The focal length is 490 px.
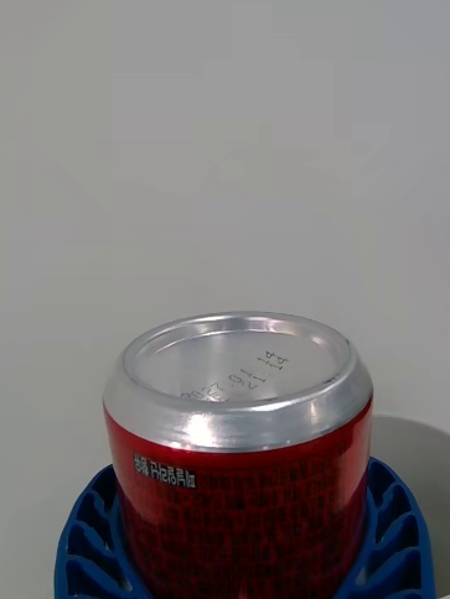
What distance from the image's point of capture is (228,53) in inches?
13.40

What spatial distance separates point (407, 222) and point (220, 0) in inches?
11.22

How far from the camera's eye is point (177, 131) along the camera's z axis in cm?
33.6

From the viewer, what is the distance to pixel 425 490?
46.7cm

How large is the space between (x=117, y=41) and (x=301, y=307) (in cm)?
26.0

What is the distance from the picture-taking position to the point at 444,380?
62.5cm

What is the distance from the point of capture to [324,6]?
37.2 centimetres

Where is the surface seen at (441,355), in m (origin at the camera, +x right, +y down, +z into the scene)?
(0.275, 0.072, 0.603)

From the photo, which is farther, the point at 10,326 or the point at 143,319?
the point at 143,319

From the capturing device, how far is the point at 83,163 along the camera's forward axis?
1.005 ft

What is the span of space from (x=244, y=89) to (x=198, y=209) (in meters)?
0.094

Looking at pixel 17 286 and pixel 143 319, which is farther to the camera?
pixel 143 319

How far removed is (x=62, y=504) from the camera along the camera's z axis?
0.354m

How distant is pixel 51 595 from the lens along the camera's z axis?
365 mm

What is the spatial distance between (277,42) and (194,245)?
0.535 feet

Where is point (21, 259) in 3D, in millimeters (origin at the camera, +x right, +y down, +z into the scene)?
(-122, -24, 300)

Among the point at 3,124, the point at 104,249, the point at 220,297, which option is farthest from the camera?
the point at 220,297

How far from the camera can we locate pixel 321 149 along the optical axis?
16.18 inches

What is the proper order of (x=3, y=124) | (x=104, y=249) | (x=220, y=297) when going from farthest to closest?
(x=220, y=297), (x=104, y=249), (x=3, y=124)

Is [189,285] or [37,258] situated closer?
[37,258]

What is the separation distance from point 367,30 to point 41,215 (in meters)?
0.306

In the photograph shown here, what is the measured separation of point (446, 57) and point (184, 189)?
1.014 ft

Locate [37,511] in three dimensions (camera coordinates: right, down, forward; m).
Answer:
(-0.130, 0.148, 0.344)
